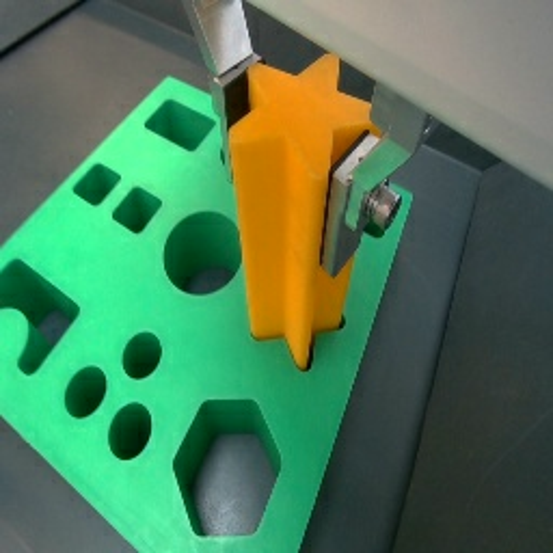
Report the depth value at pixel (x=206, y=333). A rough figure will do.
20 cm
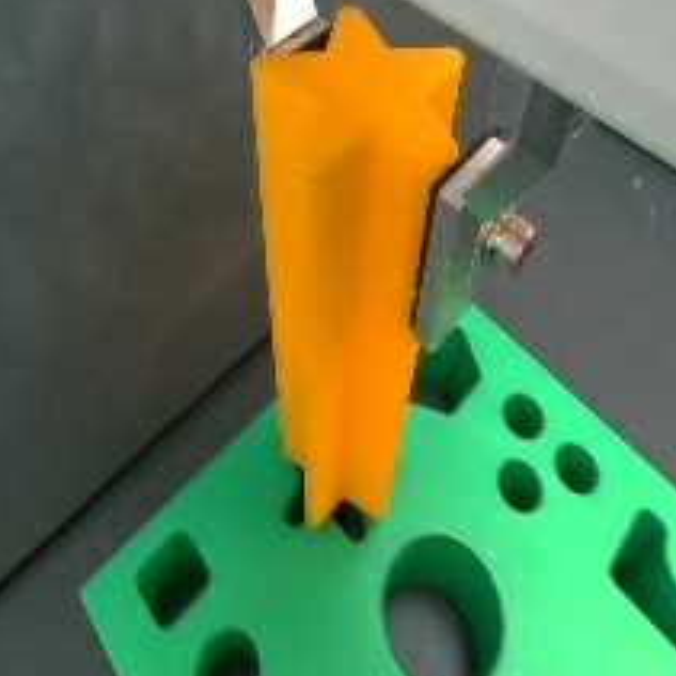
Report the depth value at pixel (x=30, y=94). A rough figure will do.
25 cm
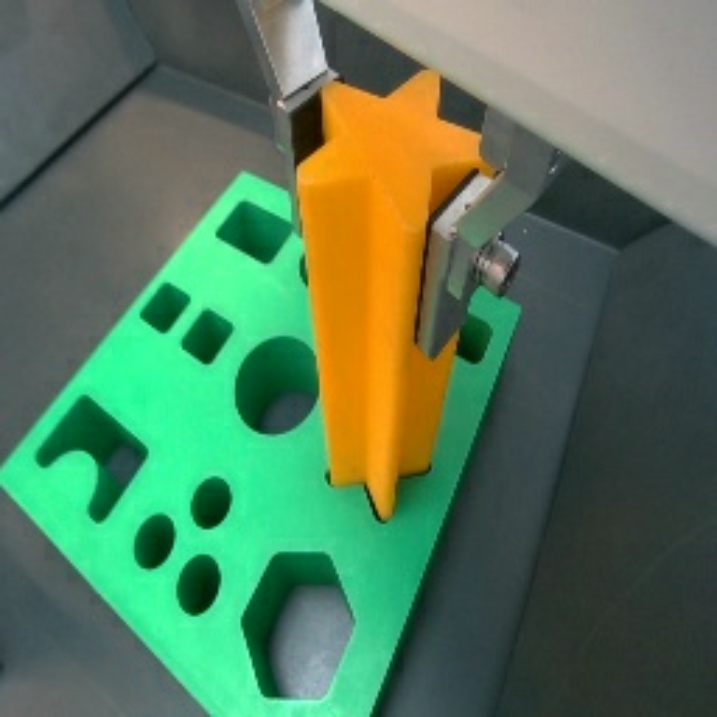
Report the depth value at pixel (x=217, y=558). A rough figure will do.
22 cm
